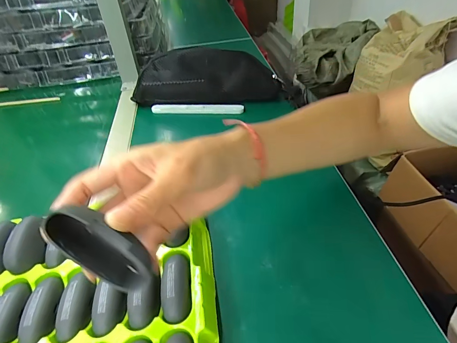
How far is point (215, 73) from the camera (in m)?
0.552
